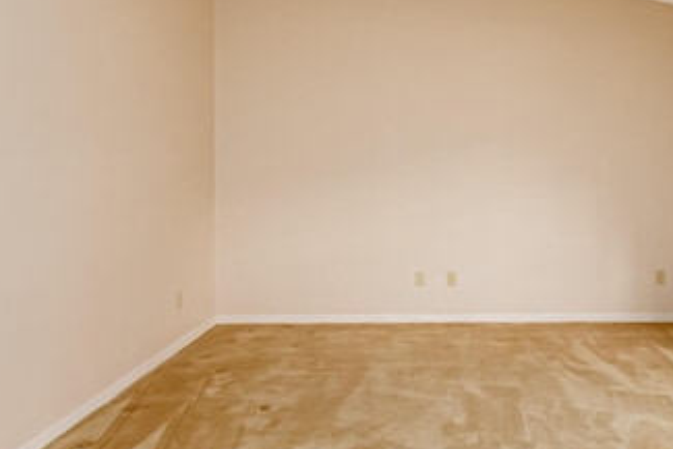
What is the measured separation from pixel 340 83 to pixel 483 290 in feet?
6.46

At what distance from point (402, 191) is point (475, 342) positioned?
1.26 metres

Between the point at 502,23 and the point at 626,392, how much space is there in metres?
2.76

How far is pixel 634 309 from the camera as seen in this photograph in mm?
4344

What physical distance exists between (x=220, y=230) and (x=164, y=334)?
3.10ft

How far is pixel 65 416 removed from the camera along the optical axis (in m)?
3.30

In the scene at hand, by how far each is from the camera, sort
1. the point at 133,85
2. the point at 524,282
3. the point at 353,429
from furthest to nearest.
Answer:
the point at 524,282
the point at 133,85
the point at 353,429

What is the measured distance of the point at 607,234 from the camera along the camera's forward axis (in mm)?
4317

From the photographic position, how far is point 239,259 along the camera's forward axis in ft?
16.0

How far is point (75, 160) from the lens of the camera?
3.24 m

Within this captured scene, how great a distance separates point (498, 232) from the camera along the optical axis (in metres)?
4.48

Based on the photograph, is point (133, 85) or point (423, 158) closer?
point (133, 85)

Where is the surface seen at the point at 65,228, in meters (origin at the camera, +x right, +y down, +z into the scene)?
(-1.26, -0.01, 3.20)

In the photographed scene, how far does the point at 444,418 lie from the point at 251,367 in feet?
4.57

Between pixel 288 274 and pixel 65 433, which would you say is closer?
pixel 65 433

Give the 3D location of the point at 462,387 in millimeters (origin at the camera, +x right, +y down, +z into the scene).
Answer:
(739, 922, 3410)

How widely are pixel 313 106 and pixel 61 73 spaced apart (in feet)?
6.31

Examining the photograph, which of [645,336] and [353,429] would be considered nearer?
[353,429]

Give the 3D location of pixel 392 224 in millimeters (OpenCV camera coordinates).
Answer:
(458, -10, 4625)

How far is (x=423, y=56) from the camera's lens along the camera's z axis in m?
4.41

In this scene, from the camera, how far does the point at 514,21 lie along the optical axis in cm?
424

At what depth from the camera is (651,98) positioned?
13.5 feet

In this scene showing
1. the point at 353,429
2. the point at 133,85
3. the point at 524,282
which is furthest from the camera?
the point at 524,282
